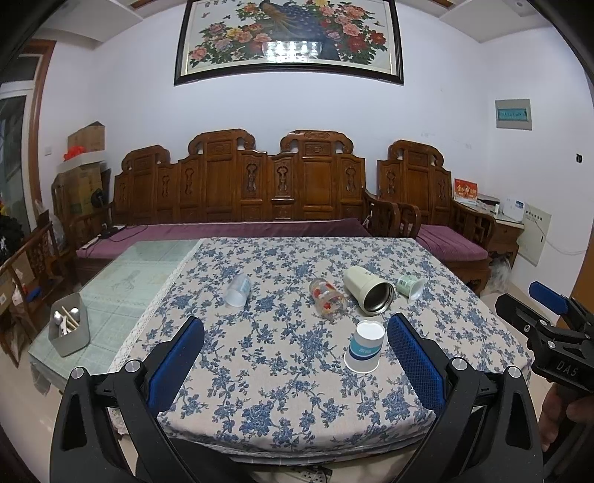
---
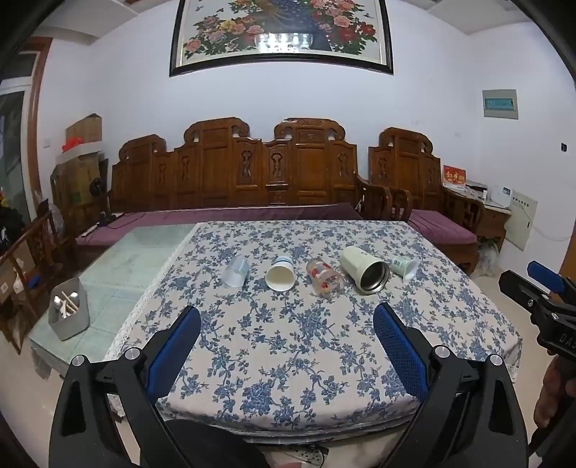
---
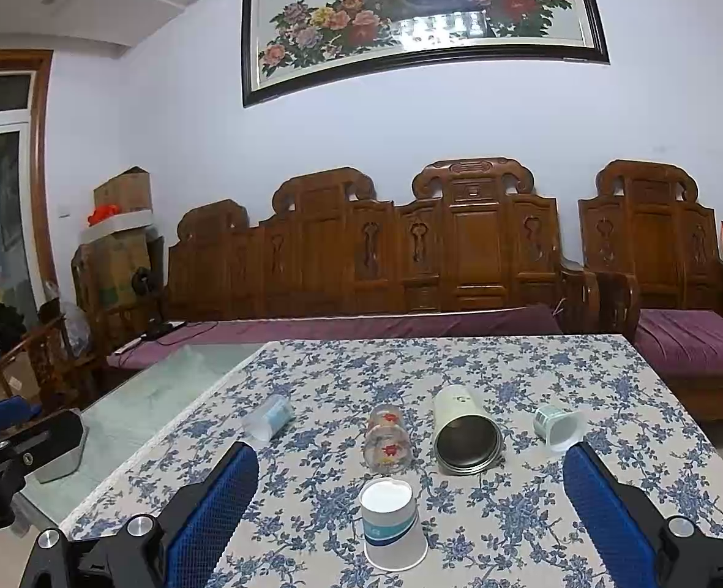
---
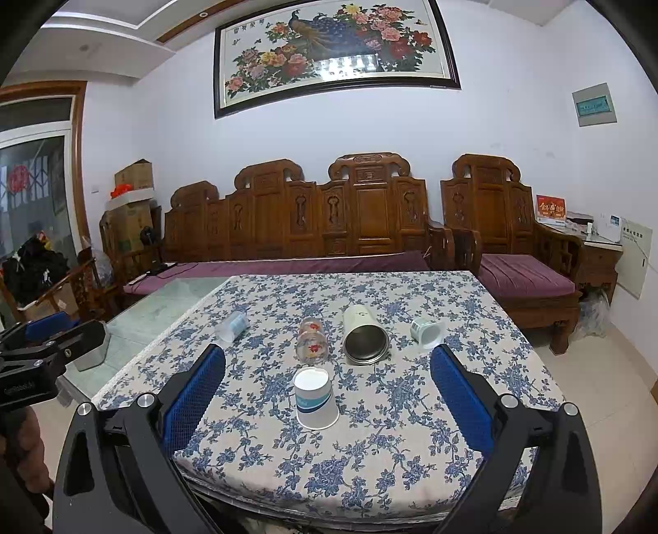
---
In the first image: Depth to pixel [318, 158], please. 1528 millimeters
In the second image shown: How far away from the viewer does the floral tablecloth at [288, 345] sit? 385 millimeters
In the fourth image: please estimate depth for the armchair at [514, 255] 1285 millimeters
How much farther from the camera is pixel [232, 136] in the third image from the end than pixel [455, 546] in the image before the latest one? 1143 millimeters
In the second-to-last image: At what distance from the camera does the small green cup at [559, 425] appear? 439 millimeters
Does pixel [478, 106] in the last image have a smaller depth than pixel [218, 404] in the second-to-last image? no
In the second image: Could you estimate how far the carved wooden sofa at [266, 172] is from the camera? 1539 millimeters
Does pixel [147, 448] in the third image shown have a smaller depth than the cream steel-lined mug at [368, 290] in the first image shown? no
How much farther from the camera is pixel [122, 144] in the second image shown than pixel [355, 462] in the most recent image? 1157 millimeters
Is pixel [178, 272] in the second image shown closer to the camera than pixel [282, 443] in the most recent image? no
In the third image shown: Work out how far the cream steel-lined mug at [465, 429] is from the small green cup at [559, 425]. 135 millimeters
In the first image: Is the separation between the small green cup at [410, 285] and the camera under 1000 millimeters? yes
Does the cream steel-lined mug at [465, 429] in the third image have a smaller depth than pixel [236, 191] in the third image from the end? yes
